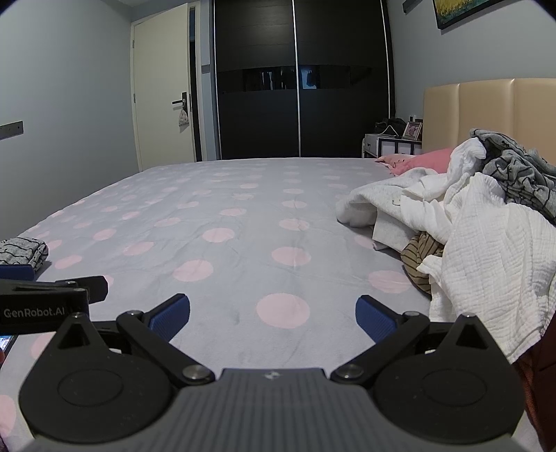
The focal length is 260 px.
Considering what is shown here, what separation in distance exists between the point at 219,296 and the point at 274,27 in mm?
2605

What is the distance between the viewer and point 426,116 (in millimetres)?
1386

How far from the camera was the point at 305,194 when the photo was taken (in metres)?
0.822

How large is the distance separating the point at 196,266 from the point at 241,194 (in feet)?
1.495

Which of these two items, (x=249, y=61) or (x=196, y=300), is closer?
(x=196, y=300)

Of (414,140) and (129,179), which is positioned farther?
(414,140)

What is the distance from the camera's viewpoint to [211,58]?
2099 mm

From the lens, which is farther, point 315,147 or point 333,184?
point 315,147

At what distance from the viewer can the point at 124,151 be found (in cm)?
228.6

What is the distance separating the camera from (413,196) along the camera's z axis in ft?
1.461

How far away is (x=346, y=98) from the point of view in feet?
7.131

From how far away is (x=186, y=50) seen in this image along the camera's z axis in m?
1.962

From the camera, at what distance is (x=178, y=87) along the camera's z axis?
2.121 metres

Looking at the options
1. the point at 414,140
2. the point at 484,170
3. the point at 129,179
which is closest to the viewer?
the point at 484,170

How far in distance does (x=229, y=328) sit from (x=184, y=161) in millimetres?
2422

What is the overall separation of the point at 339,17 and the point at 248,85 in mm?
1178

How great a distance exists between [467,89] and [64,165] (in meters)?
2.720

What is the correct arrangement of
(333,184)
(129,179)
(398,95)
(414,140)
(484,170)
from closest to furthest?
(484,170) < (333,184) < (129,179) < (414,140) < (398,95)

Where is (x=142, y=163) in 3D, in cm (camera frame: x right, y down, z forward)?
(-143.0, -75.8, 251.5)

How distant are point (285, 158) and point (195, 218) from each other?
989mm

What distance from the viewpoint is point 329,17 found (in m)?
1.842

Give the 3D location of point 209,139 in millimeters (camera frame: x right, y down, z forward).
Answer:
(-632, -930, 2415)

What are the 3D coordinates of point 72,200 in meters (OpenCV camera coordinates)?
(-1.657, -0.267, 1.664)
